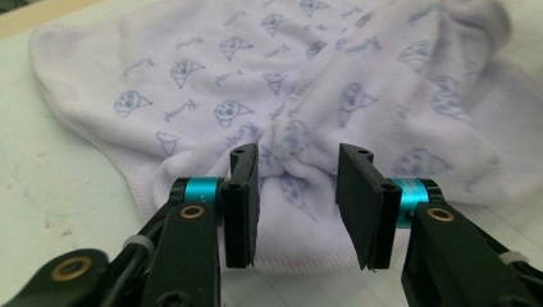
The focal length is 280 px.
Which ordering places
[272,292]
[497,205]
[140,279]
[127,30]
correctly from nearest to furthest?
1. [140,279]
2. [272,292]
3. [497,205]
4. [127,30]

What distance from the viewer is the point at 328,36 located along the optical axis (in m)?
0.27

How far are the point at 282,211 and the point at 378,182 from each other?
0.293 ft

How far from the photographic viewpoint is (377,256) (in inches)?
3.01

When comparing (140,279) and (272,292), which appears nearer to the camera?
(140,279)

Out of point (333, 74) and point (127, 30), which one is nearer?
point (333, 74)

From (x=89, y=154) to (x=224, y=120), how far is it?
0.10 m

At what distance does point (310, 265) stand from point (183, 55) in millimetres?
205

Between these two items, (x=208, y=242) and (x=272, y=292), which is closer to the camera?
(x=208, y=242)

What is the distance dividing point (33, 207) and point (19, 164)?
0.04m

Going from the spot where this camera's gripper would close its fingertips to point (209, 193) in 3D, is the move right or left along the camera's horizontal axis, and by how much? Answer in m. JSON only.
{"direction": "left", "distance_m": 0.028}

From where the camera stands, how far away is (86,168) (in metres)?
0.19

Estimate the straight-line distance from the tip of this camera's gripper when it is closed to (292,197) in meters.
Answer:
0.06

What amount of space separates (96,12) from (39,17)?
5.5 cm

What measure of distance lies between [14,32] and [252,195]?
32.0 centimetres

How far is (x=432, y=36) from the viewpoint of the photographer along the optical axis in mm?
170

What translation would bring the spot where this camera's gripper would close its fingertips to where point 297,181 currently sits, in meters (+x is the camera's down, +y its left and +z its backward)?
(0.009, -0.006, -0.054)

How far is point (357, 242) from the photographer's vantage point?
0.09m

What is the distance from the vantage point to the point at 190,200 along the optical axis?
0.08 meters

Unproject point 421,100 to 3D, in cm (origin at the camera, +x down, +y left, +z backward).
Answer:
(-3.2, -9.0, -16.6)

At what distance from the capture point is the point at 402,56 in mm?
166

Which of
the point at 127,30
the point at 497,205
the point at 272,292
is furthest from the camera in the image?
the point at 127,30

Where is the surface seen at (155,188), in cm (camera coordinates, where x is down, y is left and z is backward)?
(2.3, 7.5, -18.0)

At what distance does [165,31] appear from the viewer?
0.27 m

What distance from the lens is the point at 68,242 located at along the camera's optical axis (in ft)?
0.54

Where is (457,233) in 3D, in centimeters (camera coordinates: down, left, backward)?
(1.8, -4.3, -6.3)

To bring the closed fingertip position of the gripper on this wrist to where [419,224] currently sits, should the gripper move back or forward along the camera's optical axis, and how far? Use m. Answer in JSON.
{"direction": "back", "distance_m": 0.046}
